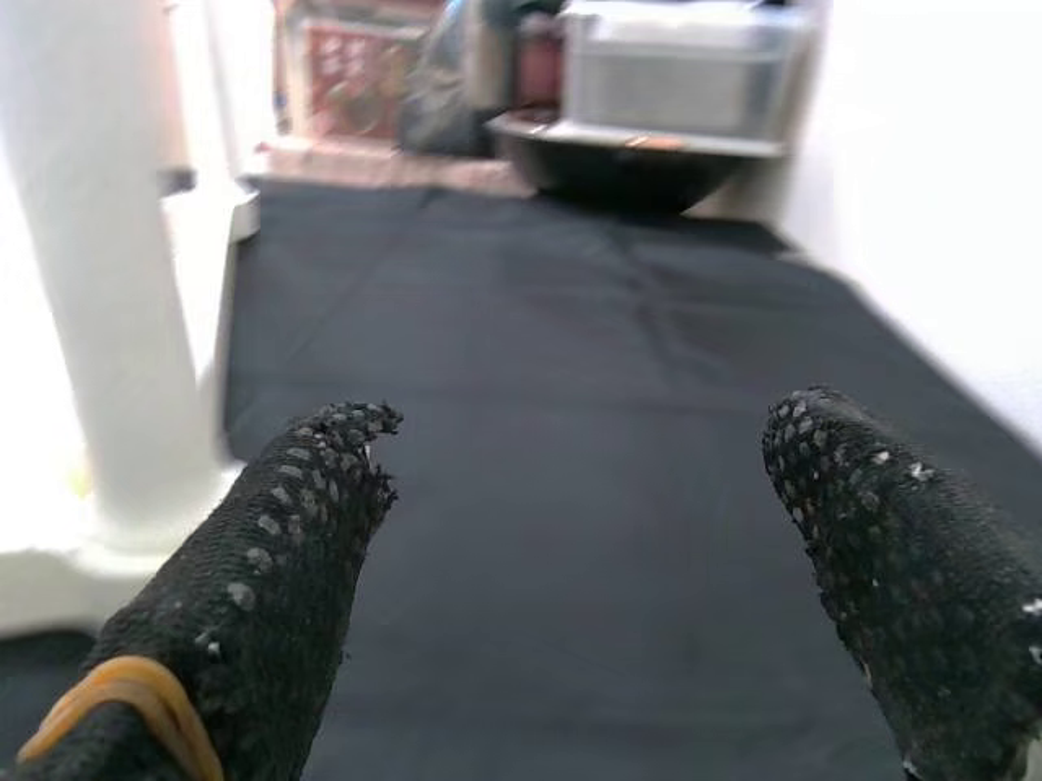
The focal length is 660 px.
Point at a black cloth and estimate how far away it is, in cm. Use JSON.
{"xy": [588, 606], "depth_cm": 23.0}
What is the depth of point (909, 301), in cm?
50.9
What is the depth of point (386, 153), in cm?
107.5
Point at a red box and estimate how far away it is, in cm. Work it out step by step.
Pixel: (360, 61)
Endpoints: (309, 78), (405, 82)
Size in the image = sqrt((405 - 309)^2 + (82 - 78)^2) = 96 px
True size: about 15.6 cm
Depth = focal length * true size / size in the image = 660 * 15.6 / 96 = 107.2 cm
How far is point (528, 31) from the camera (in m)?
1.050
